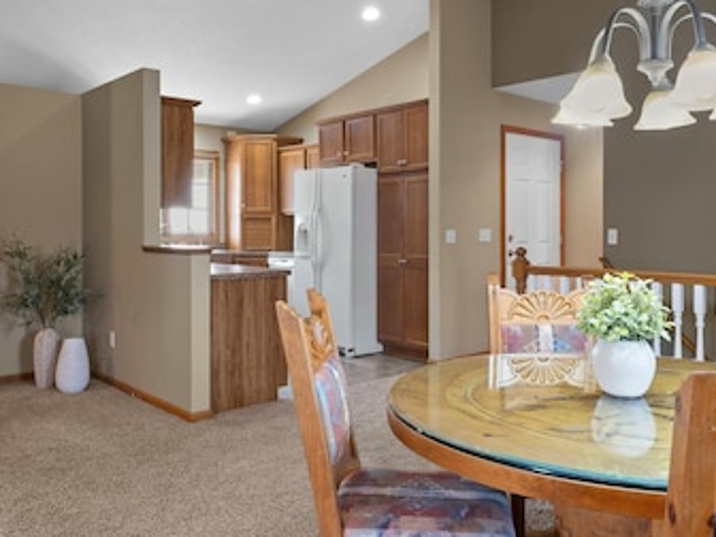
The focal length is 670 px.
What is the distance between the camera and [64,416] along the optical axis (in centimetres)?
415

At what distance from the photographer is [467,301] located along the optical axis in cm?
536

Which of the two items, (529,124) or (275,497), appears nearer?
(275,497)

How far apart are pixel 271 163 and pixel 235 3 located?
7.89 feet

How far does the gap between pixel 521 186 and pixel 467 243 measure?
948 millimetres

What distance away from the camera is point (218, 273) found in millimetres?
4237

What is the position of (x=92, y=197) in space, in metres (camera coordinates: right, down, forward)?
(-1.99, -0.55, 5.14)

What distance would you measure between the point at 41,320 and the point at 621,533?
4616 millimetres

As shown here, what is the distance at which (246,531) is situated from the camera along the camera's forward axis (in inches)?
102

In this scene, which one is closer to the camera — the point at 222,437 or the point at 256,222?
the point at 222,437

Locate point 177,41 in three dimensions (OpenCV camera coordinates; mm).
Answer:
(-1426, -1818, 5352)

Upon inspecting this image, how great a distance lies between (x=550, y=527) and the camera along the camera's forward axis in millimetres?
2608

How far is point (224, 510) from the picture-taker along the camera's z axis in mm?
2782

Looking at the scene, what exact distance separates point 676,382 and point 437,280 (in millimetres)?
3280

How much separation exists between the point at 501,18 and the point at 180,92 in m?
3.05

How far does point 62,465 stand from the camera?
10.9ft

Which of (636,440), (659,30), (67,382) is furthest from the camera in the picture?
(67,382)

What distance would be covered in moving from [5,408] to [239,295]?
1.61 metres

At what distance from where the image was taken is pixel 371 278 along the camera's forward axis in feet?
19.9

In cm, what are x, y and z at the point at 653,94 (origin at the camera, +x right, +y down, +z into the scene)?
(91, -53, 199)

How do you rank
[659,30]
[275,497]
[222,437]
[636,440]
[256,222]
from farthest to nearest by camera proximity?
[256,222] → [222,437] → [275,497] → [659,30] → [636,440]

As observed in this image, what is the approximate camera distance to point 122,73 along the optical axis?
5.58 meters
